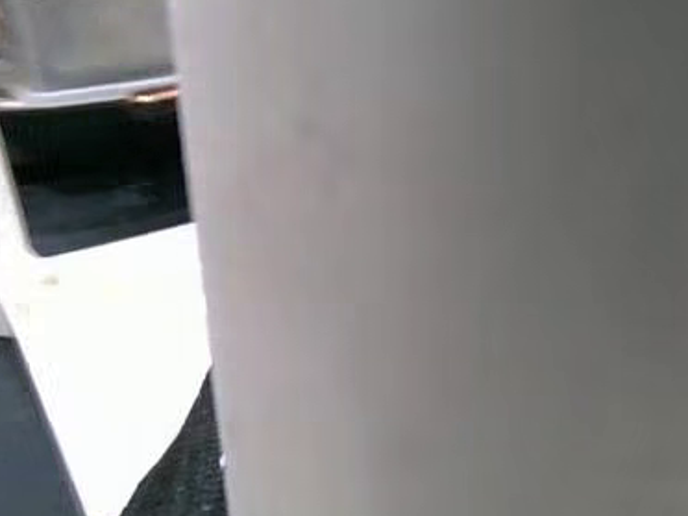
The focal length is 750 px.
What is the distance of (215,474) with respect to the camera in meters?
0.07

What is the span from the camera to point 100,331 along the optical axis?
355 millimetres

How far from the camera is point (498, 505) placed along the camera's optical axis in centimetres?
6.3

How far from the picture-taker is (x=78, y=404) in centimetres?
30.9

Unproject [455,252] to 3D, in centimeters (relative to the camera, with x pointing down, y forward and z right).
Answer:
(0.0, 5.6, 0.9)

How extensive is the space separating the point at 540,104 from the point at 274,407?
35mm

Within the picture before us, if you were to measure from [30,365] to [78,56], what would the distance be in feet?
0.96

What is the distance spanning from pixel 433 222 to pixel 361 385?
1.6 cm

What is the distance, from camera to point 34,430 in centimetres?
32.7

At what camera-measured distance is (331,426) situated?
0.07 metres

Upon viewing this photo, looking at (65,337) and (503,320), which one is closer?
(503,320)

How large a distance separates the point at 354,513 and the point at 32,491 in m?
0.27

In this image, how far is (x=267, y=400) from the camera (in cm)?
6.8

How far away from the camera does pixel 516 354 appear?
0.06 meters

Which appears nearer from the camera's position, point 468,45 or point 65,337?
point 468,45

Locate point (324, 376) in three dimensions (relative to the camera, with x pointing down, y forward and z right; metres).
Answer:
(0.010, 0.064, -0.002)

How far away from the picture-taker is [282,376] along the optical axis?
6.6 cm

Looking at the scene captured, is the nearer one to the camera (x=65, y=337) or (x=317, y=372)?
(x=317, y=372)

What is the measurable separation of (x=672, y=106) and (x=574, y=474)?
3.0 centimetres

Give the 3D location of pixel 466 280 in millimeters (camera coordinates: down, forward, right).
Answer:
(2, 57, 9)
